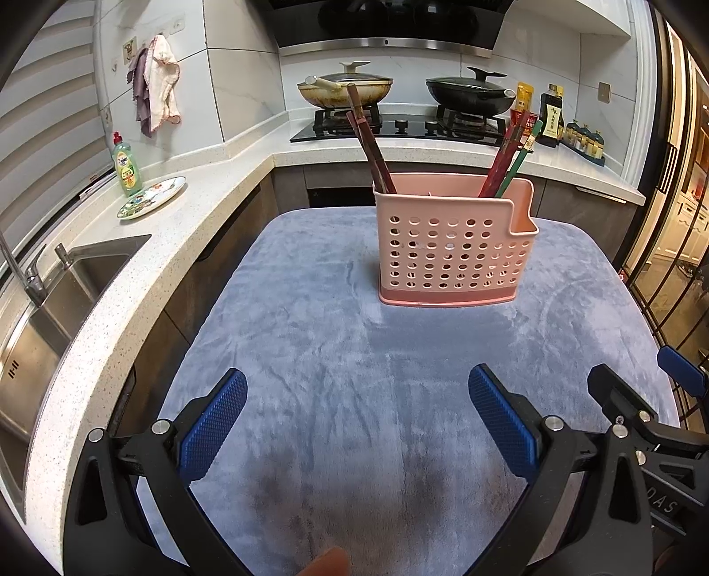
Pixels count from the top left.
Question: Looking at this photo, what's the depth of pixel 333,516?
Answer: 6.6 in.

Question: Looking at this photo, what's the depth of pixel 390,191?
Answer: 9.5 in.

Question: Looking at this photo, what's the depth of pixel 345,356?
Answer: 11.3 in.

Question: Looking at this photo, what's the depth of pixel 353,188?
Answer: 28.4 in.

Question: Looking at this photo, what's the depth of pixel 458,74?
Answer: 33.5 in.

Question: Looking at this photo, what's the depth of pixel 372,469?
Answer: 7.8 in.

